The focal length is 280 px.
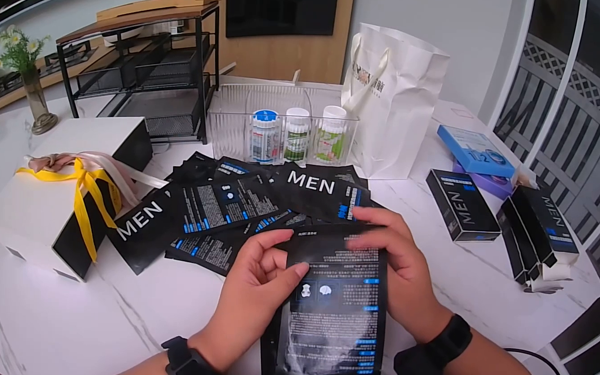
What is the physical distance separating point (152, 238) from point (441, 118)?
0.875m

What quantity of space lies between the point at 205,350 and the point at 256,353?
0.253 ft

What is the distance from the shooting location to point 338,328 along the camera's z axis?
0.225 metres

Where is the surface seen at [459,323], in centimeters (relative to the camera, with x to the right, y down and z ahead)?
(16.9, 14.0, 22.7)

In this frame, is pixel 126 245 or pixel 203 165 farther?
pixel 203 165

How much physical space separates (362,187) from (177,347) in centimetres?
37.9

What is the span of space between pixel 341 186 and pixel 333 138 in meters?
0.086

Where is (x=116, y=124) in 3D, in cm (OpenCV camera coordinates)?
(-32.3, -11.5, 40.2)

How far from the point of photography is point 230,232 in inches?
14.30

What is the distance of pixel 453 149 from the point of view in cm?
57.7

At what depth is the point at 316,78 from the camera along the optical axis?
1.551 m

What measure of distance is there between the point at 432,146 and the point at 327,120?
0.323 metres

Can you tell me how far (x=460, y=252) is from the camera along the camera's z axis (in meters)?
0.398

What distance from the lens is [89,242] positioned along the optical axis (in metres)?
0.266

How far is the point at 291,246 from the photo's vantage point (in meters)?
0.277

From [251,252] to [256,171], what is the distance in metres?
0.217

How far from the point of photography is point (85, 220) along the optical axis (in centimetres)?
26.3

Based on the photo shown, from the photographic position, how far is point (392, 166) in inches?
19.45

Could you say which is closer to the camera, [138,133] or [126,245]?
[126,245]

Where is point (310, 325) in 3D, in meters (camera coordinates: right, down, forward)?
(0.011, 0.127, 0.233)
